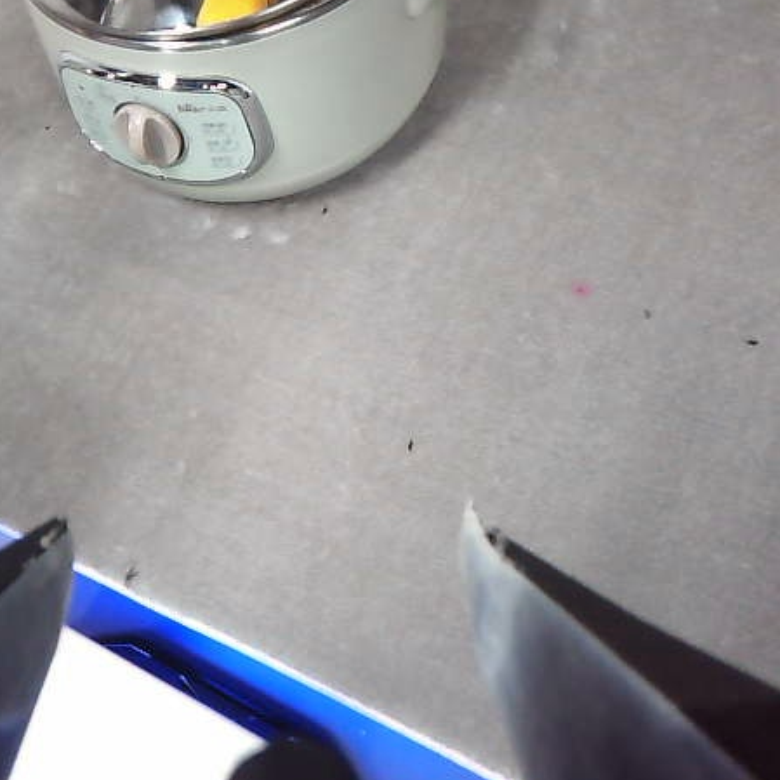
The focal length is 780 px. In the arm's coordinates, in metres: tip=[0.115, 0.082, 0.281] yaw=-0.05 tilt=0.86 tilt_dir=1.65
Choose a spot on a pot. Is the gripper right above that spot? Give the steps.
Pot: pixel (301, 113)
Going straight down, the gripper lands at: (355, 722)
Error right in the image ≈ -0.015 m
Error up in the image ≈ 0.290 m
Image right, in the arm's axes = (cos(yaw), sin(yaw)) = (cos(-0.05), sin(-0.05)) = (0.999, -0.050)
Image up, in the arm's axes = (-sin(yaw), cos(yaw)) = (0.050, 0.999)
Move = error right × image right + error up × image up = -0.015 × (0.999, -0.050) + 0.290 × (0.050, 0.999) = (0.000, 0.290) m
New position = tip + move = (0.115, 0.082) + (0.000, 0.290) = (0.115, 0.372) m
Length of the move = √(0.000² + 0.290²) = 0.290 m
Lined up (within 0.02 m)? 0.290 ≥ 0.02, so no
